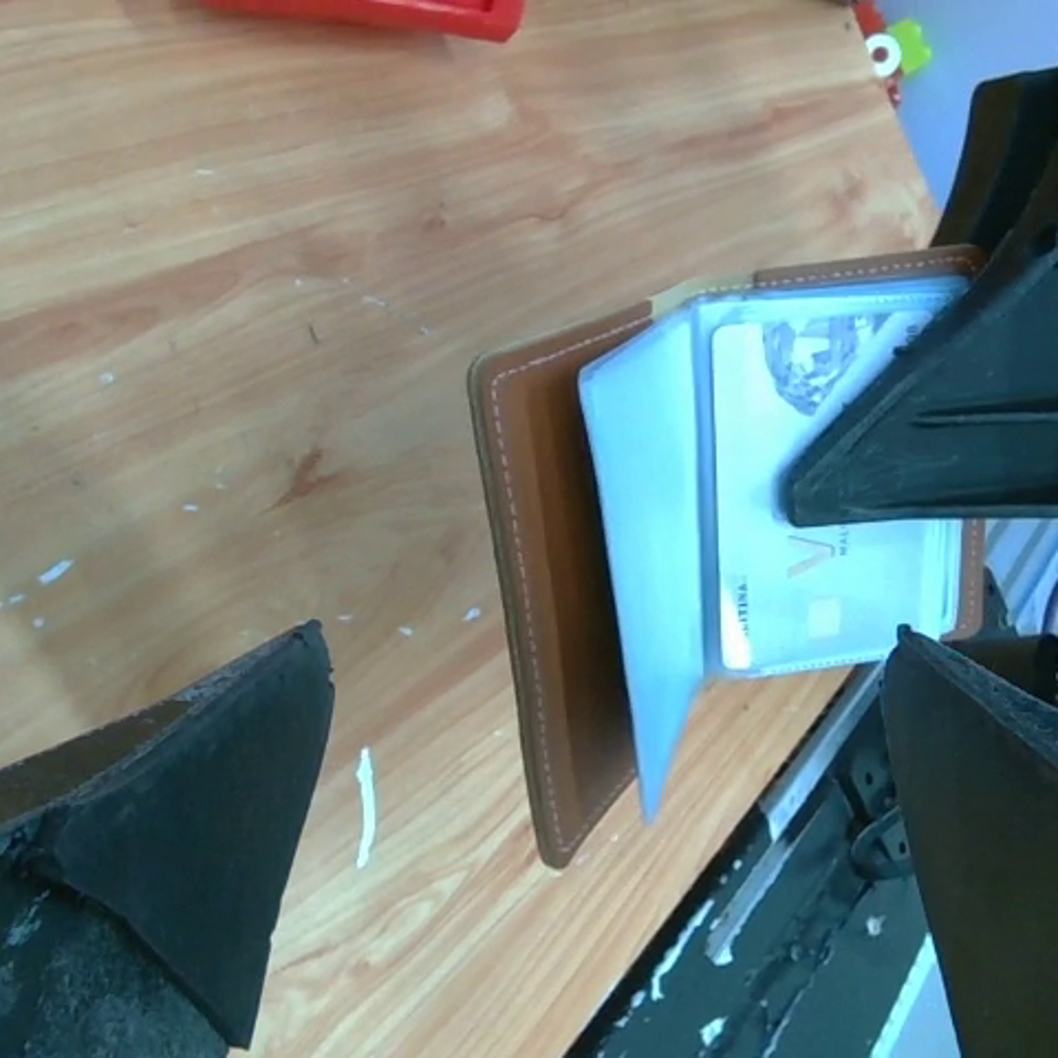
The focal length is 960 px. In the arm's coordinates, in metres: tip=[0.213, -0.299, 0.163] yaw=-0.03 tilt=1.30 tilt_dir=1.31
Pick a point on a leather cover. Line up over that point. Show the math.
Leather cover: at (525, 380)
Going straight down, the gripper lands at: (536, 666)
Error right in the picture ≈ -0.015 m
Error up in the picture ≈ 0.044 m
Picture right, in the arm's axes = (cos(yaw), sin(yaw)) = (cos(-0.03), sin(-0.03)) = (1.000, -0.030)
Picture up, in the arm's axes = (-sin(yaw), cos(yaw)) = (0.030, 1.000)
Move = error right × picture right + error up × picture up = -0.015 × (1.000, -0.030) + 0.044 × (0.030, 1.000) = (-0.014, 0.044) m
Goal = tip + move = (0.213, -0.299) + (-0.014, 0.044) = (0.199, -0.255) m
Distance to move = √((-0.014)² + 0.044²) = 0.046 m
Already lined up (within 0.02 m)? 0.046 ≥ 0.02, so no
